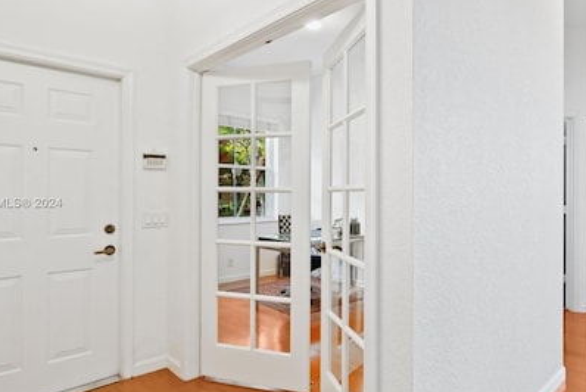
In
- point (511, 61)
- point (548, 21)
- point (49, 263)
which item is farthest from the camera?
point (49, 263)

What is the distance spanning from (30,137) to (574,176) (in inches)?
182

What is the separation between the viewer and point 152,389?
2595mm

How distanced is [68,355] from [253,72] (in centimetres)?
209

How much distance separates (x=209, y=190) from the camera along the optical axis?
2727 mm

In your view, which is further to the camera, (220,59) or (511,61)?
(220,59)

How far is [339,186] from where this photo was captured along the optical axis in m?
2.05

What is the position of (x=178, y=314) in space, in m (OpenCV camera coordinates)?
(-0.74, 0.80, 2.79)

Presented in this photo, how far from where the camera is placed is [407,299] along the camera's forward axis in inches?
52.0

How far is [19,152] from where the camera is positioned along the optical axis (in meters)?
2.51

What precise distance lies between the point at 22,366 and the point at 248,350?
1.26 metres

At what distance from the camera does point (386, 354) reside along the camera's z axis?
1.39 meters

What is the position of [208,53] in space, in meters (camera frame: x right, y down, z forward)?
(-0.49, -0.86, 2.51)

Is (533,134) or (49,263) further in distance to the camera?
(49,263)

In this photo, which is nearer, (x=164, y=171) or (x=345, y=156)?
(x=345, y=156)

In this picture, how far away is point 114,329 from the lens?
2780mm

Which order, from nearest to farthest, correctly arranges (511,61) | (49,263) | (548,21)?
(511,61) → (548,21) → (49,263)

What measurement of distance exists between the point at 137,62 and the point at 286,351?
2.13 meters

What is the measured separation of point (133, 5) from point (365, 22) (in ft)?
6.33

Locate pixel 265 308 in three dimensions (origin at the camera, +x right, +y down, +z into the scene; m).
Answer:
(-0.15, 0.71, 2.53)

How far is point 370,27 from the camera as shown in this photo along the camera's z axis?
1433 millimetres

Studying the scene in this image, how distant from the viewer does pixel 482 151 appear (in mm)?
1621

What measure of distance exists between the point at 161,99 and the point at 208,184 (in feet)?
2.33
